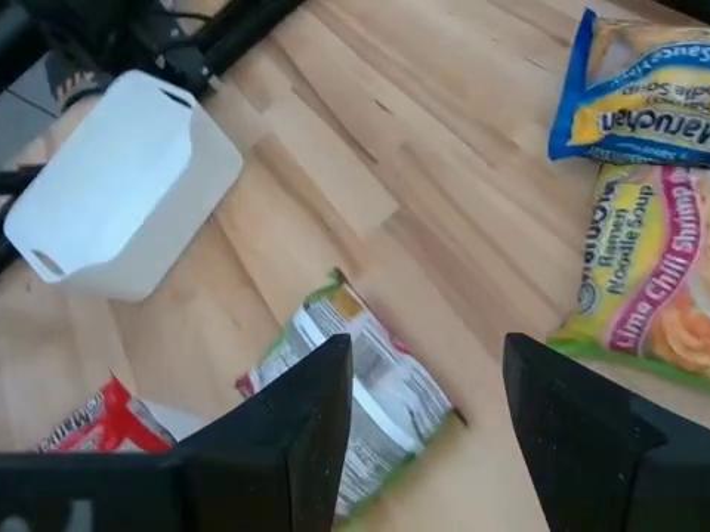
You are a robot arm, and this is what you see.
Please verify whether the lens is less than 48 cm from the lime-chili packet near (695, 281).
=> yes
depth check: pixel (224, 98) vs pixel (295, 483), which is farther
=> pixel (224, 98)
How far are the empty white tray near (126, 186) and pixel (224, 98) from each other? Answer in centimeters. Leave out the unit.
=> 14.2
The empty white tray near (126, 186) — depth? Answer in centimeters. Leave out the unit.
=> 51.4
